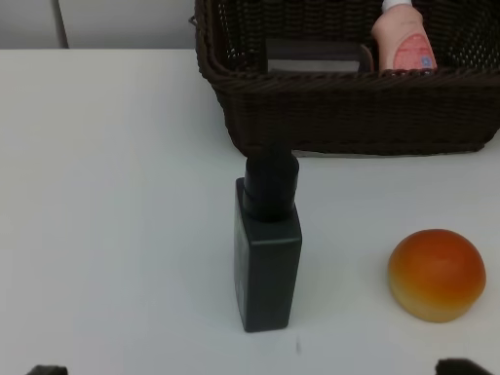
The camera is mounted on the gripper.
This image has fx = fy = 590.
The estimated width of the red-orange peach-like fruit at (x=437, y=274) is 67 mm.
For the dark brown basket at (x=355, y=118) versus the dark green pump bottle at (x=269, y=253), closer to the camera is the dark green pump bottle.
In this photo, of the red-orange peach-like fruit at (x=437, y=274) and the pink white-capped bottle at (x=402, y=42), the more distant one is the pink white-capped bottle.
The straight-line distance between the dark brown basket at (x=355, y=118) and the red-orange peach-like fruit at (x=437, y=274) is 154 mm.
